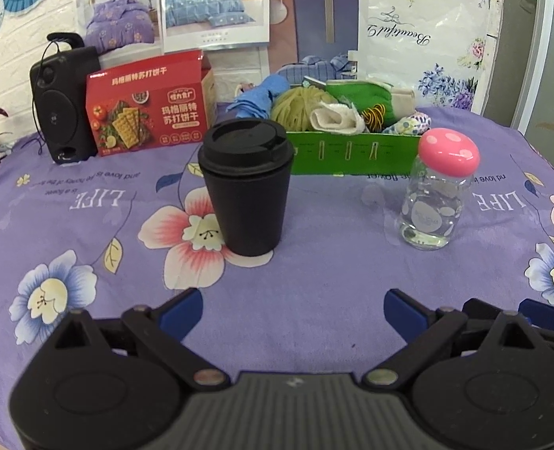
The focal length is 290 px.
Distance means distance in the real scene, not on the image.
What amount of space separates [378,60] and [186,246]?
0.503 meters

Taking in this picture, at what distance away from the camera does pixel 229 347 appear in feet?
0.738

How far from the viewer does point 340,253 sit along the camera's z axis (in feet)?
1.002

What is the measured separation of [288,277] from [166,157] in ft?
1.028

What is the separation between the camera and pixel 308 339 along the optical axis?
0.756 ft

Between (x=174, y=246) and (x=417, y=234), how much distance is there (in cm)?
26.9

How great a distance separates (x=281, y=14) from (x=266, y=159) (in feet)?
1.293

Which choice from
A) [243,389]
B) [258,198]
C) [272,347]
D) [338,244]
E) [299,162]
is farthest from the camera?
[299,162]

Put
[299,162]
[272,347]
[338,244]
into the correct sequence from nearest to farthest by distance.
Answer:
[272,347] → [338,244] → [299,162]

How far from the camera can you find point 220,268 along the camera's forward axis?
29.1cm

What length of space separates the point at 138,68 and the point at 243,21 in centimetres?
20.6

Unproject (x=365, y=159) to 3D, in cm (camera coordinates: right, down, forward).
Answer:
(12.4, -9.2, 39.4)

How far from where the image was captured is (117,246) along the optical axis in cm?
31.4

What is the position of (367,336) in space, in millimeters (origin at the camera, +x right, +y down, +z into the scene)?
(75, 95, 228)

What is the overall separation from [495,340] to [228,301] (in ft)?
0.749

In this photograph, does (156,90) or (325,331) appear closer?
(325,331)

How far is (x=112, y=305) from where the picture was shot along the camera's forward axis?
0.824ft

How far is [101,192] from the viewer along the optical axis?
15.46 inches

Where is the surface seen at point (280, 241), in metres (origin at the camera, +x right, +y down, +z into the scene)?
(0.004, 0.018, 0.323)

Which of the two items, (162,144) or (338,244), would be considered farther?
(162,144)

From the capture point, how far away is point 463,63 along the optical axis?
1.569 ft

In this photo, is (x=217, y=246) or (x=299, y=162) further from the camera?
(x=299, y=162)

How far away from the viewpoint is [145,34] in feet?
1.501
